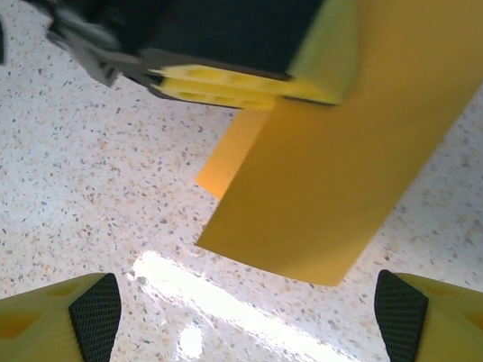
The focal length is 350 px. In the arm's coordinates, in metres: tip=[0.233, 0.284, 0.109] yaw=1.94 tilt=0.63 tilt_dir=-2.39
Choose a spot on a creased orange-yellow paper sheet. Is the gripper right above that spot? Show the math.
Creased orange-yellow paper sheet: pixel (282, 210)
Where the gripper would land: (296, 246)
Error right in the image: about 0.003 m
Error up in the image: about 0.020 m
Image right, in the arm's axes = (cos(yaw), sin(yaw)) = (cos(1.94), sin(1.94)) = (-0.361, 0.933)
Image up, in the arm's axes = (-sin(yaw), cos(yaw)) = (-0.933, -0.361)
Move = error right * image right + error up * image up = 0.003 * (-0.361, 0.933) + 0.020 * (-0.933, -0.361) = (-0.020, -0.004) m
Goal = tip + move = (0.233, 0.284) + (-0.020, -0.004) = (0.213, 0.280) m
Distance to move = sqrt((-0.020)^2 + (-0.004)^2) = 0.02040 m
Lined up (within 0.02 m)? 0.02040 >= 0.02, so no
